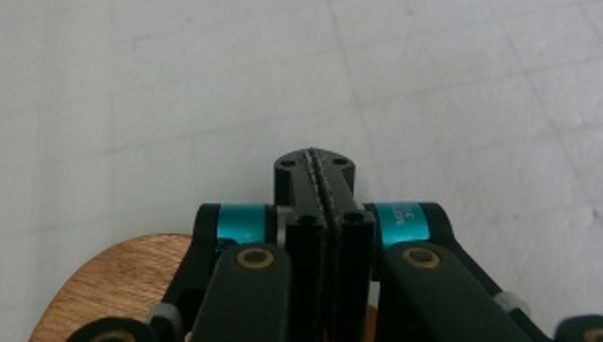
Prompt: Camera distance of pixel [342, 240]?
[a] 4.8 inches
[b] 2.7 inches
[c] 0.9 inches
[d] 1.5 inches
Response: [b] 2.7 inches

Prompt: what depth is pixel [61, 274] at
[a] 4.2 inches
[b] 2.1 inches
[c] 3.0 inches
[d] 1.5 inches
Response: [a] 4.2 inches

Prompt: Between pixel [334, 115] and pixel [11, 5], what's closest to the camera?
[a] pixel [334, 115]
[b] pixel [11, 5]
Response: [a] pixel [334, 115]

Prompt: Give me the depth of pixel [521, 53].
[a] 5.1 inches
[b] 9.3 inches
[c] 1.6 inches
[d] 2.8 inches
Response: [a] 5.1 inches

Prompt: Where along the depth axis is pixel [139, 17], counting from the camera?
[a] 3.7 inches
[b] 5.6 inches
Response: [b] 5.6 inches

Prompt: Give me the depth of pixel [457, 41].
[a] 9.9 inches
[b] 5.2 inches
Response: [b] 5.2 inches

